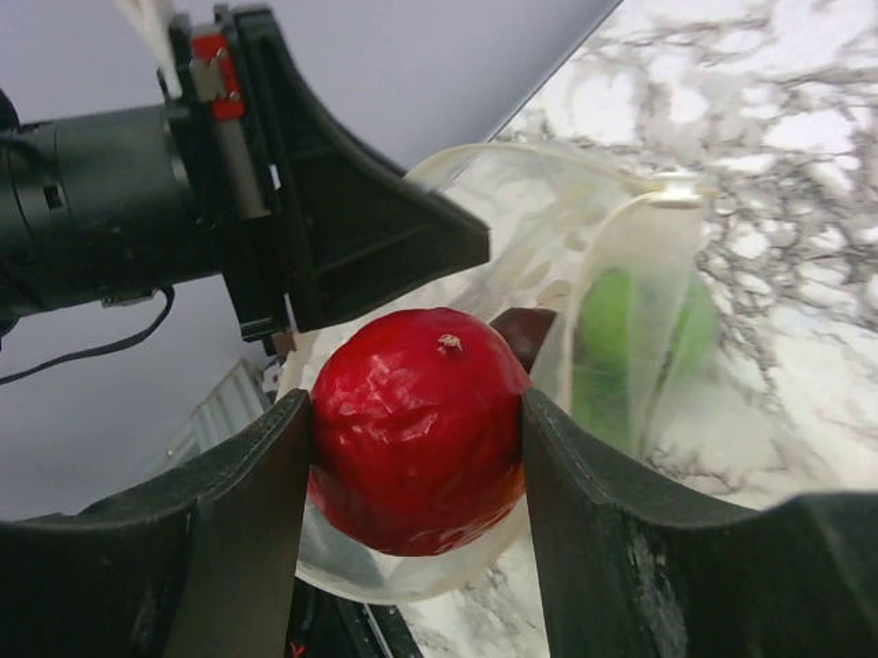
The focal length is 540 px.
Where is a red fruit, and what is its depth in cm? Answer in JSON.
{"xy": [416, 466], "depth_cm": 12.2}
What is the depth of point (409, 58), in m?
0.535
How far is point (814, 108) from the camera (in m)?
0.389
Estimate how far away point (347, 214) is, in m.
0.187
